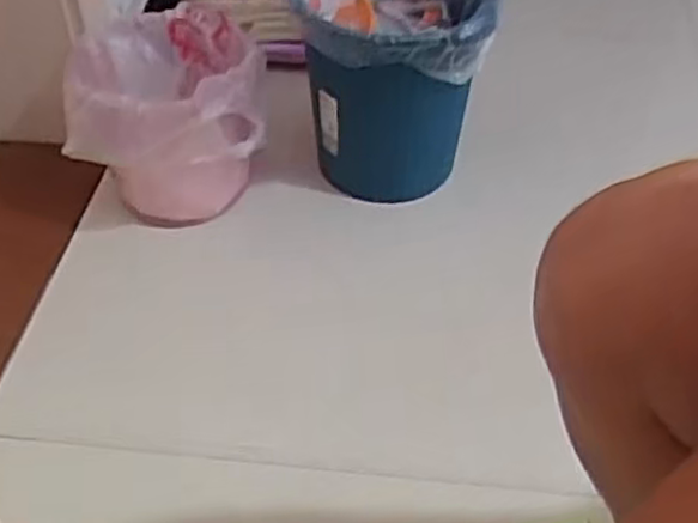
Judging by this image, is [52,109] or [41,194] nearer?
[41,194]

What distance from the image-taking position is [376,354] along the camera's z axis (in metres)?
1.013

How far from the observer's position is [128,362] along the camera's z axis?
3.261 ft

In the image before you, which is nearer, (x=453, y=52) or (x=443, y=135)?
(x=453, y=52)

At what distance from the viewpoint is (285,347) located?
104.8 centimetres

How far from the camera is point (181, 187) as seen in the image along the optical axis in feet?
3.349

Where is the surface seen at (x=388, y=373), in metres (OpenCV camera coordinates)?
(0.045, 0.127, 0.993)

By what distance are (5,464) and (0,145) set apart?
54.3 cm

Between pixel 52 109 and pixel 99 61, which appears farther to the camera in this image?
pixel 52 109

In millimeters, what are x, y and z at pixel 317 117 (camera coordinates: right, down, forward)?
(-37, -172, 1047)

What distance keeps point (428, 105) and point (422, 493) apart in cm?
43.0

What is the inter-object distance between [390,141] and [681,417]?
70.2 cm

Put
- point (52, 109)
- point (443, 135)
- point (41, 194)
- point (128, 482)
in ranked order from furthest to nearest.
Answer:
1. point (52, 109)
2. point (41, 194)
3. point (443, 135)
4. point (128, 482)

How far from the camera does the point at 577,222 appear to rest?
413 millimetres

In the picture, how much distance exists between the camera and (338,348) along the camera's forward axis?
103.5cm

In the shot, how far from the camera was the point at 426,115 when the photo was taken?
1002mm

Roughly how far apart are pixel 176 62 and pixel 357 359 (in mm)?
429

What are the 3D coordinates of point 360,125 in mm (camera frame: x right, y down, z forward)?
(14, -160, 1024)

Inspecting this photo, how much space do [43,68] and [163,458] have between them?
27.67 inches

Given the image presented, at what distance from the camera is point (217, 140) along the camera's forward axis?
0.980m

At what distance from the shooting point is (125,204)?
110.1cm

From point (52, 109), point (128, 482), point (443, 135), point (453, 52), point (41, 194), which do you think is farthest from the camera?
point (52, 109)

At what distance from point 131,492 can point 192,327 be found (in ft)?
0.871
